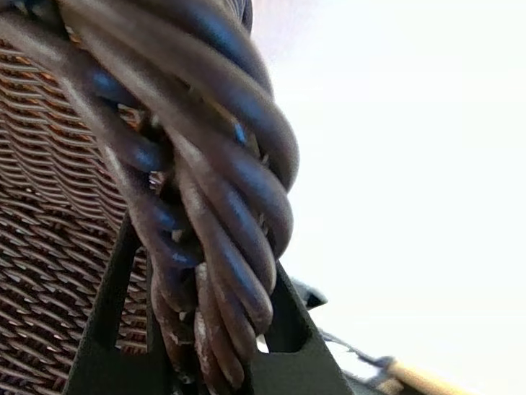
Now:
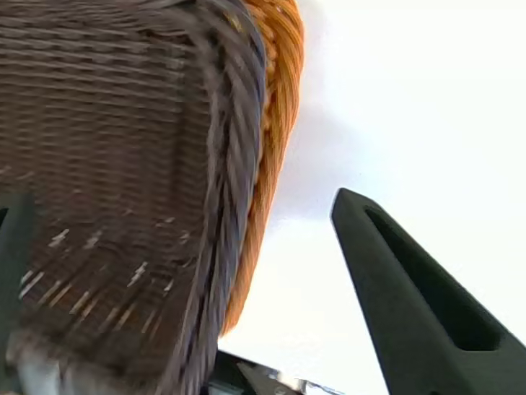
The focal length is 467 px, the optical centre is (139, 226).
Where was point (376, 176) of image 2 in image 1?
[351, 37]
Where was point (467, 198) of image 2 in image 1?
[448, 65]
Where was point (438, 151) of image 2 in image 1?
[422, 4]
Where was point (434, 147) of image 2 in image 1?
[418, 0]
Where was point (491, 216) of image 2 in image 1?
[471, 87]
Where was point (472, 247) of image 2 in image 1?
[446, 125]
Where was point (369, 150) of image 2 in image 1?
[346, 4]
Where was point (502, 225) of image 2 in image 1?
[483, 98]
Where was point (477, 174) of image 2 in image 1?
[462, 34]
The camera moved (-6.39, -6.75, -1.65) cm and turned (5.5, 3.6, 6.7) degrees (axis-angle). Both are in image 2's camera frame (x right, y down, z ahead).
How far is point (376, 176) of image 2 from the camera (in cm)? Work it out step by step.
Same point in image 1: (351, 37)
Lens distortion: small
Without the rotation = (351, 37) rotated by (-5.5, -3.6, -6.7) degrees = (291, 71)
Parallax in y = 71 - 176 = -105 px
Pixels from centre = 71 - 226 = -155 px
Depth = (focal length * move down - pixels from centre * move ahead) / parallax = (467 * (-6.75) - (-155) * (-1.65)) / (-105) = (-3152.25 - 255.75) / (-105) = -3408 / (-105) = 32.5 cm
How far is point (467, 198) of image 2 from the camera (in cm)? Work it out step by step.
Same point in image 1: (448, 65)
Lens distortion: small
Without the rotation = (448, 65) rotated by (-5.5, -3.6, -6.7) degrees = (382, 88)
Parallax in y = 88 - 198 = -110 px
Pixels from centre = 88 - 226 = -138 px
Depth = (focal length * move down - pixels from centre * move ahead) / parallax = (467 * (-6.75) - (-138) * (-1.65)) / (-110) = (-3152.25 - 227.7) / (-110) = -3379.95 / (-110) = 30.7 cm
